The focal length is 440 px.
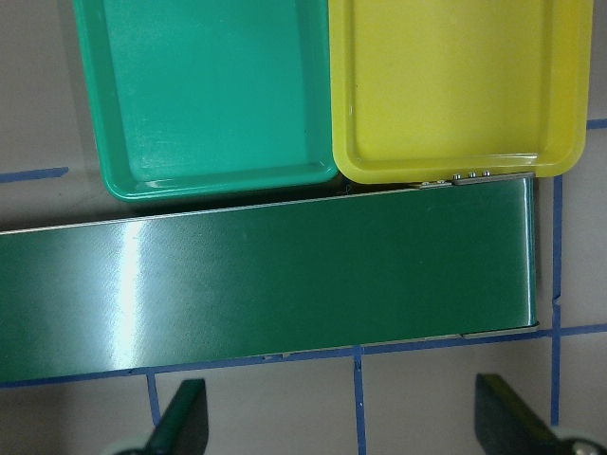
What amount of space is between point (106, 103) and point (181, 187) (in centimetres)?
11.4

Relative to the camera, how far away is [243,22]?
45.7 cm

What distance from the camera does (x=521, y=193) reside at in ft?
1.38

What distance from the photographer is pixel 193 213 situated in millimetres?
418

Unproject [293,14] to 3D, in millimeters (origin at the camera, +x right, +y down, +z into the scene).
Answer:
(-12, -221, 457)

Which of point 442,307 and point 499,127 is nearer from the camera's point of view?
point 442,307

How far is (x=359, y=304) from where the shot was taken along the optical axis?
0.43 metres

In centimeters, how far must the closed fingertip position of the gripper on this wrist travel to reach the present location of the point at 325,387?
38.7

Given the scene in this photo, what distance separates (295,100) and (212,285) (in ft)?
0.69

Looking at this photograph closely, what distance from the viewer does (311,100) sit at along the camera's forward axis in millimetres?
470

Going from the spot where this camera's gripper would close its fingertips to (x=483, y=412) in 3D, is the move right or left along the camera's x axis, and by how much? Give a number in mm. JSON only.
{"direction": "right", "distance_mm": 44}

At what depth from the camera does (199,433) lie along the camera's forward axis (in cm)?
13.6

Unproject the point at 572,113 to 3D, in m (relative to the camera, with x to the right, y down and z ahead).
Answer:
(0.278, -0.119, 0.458)

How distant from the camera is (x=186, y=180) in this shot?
47.2cm

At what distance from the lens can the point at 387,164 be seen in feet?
1.54

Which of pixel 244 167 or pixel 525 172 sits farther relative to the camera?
pixel 244 167

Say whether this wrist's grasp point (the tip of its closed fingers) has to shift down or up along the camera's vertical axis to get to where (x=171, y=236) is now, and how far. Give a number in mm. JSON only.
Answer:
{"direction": "up", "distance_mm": 49}

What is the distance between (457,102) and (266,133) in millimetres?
209

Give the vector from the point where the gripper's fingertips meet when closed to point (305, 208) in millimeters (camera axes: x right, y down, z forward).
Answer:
(-11, -76, 259)

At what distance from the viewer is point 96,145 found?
18.72 inches

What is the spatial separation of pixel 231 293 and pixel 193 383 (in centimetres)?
29.3

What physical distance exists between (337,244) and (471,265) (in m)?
0.13

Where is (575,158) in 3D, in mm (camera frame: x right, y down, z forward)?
(283, -72, 461)

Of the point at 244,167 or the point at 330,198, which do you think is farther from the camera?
the point at 244,167

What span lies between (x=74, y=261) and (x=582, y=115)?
0.53 meters
